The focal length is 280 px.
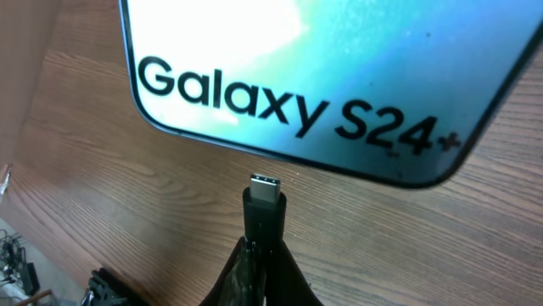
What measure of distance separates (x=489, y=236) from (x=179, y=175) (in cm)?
41.6

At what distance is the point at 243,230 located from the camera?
395mm

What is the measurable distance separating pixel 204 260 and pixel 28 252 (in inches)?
98.11

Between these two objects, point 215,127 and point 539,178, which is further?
point 539,178

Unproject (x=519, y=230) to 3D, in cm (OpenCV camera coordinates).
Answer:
(24.7, 7.8, 26.9)

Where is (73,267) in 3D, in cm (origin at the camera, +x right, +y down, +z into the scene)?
(-38.9, 22.9, 54.2)

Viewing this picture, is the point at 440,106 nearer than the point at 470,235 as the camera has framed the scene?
Yes

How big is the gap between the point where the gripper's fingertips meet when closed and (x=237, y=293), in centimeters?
3.6

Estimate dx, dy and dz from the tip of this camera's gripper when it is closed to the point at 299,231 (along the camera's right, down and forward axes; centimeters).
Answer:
(4.0, 7.0, 26.6)

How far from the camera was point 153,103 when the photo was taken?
0.061 meters

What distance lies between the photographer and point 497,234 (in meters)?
0.275

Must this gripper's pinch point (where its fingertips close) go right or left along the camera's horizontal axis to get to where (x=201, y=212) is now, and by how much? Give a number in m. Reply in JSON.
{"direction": "left", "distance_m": 0.105}

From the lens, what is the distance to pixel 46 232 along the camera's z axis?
0.592m

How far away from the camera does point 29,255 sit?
2.080m

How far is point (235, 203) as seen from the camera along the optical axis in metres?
0.405

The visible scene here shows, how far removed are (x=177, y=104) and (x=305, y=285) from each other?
0.050m

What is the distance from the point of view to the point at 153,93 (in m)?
0.060

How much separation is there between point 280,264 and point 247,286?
13 mm

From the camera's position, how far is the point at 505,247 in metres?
0.272

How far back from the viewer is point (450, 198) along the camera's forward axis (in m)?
0.295

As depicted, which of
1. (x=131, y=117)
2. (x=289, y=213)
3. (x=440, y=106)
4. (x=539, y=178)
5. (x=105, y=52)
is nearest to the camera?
(x=440, y=106)

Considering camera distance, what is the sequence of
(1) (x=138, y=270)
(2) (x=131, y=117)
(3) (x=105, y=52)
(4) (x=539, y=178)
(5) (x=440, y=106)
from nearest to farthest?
(5) (x=440, y=106) < (4) (x=539, y=178) < (1) (x=138, y=270) < (2) (x=131, y=117) < (3) (x=105, y=52)

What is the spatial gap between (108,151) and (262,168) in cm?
33.9

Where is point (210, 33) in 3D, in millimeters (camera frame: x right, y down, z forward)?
(-11, -22, 51)

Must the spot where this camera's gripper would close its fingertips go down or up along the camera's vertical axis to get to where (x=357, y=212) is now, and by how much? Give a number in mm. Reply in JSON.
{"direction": "down", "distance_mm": 38}

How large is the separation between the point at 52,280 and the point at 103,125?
208.7 centimetres

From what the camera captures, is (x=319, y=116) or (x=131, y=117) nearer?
(x=319, y=116)
